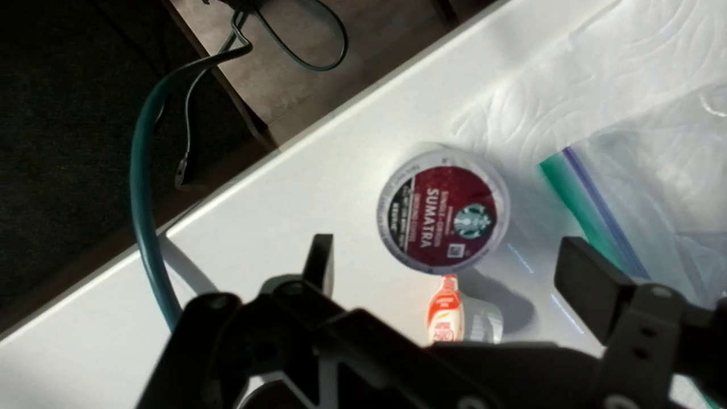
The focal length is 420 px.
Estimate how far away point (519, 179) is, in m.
0.195
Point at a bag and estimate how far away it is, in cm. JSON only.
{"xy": [664, 187], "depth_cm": 19.9}
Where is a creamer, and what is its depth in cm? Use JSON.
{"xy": [446, 314], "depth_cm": 20.3}
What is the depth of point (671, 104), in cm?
18.5
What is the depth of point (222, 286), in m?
0.212
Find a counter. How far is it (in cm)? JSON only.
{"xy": [318, 193], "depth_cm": 19.7}
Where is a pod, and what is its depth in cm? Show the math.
Position in the image: (445, 212)
Endpoints: (392, 255), (493, 168)
Size in pixels = √((493 - 392)² + (255 - 168)²) = 133 px
True size ≈ 5.0 cm
Distance from the camera = focal length × true size / size in pixels = 420 × 5.0 / 133 = 15.8 cm
